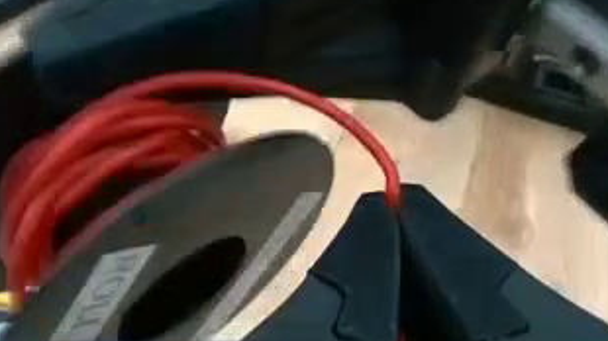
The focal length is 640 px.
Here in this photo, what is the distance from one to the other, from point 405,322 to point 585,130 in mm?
446

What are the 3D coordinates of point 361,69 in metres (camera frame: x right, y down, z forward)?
(0.012, -0.020, 0.125)

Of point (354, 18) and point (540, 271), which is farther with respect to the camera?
point (540, 271)

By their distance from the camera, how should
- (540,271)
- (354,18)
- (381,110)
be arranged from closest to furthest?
(354,18), (540,271), (381,110)

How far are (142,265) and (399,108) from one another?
0.392 m

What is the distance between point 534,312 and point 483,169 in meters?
0.382

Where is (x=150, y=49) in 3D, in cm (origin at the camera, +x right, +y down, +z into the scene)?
(-2.3, -1.8, 9.4)

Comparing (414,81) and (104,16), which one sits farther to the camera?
(414,81)

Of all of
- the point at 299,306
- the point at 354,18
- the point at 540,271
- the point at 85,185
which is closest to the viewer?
the point at 299,306

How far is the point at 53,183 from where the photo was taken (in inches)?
3.63

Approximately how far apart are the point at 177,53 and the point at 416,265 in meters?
0.047

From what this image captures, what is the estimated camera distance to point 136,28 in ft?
0.303

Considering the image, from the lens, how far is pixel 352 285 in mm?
72

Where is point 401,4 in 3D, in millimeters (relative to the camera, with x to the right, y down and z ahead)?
(19, -32, 120)

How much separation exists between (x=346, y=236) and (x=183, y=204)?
0.027 m

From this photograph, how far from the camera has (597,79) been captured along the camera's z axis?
4.54 inches

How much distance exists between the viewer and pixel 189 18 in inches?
3.71

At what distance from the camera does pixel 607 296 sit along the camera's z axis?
14.16 inches

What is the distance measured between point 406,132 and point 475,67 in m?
0.336

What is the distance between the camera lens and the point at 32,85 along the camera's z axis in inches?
3.67

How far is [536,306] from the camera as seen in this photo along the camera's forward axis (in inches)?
2.63

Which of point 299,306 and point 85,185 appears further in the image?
point 85,185

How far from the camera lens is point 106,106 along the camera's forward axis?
94 mm
